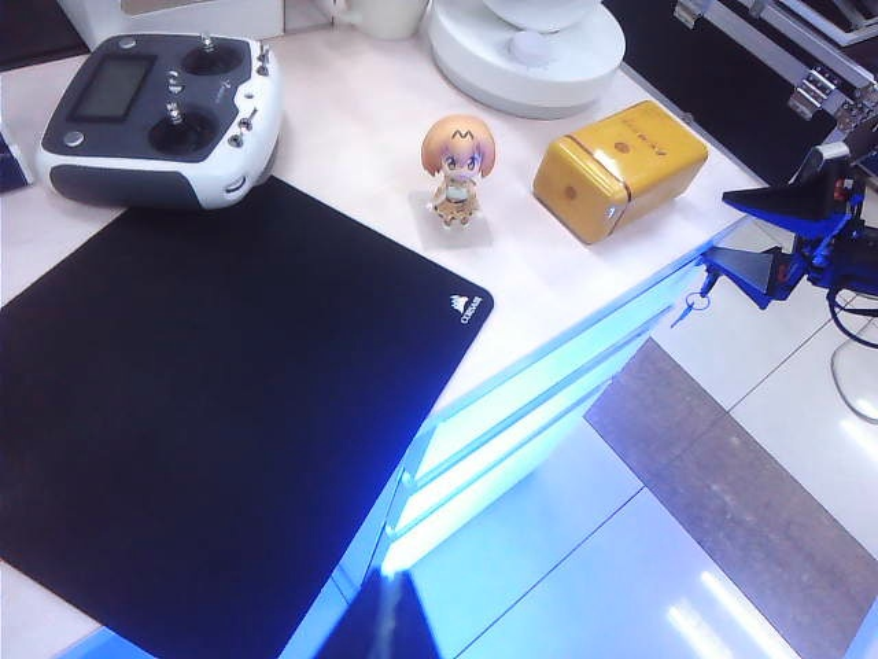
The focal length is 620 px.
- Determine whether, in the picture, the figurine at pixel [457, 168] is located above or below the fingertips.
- Above.
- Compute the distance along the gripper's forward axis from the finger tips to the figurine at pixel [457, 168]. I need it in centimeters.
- About 39.9 centimeters.
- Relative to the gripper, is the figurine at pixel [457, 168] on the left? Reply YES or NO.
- NO.
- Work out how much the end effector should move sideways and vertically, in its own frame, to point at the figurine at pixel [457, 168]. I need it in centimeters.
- 1.0 centimeters right and 3.9 centimeters down.
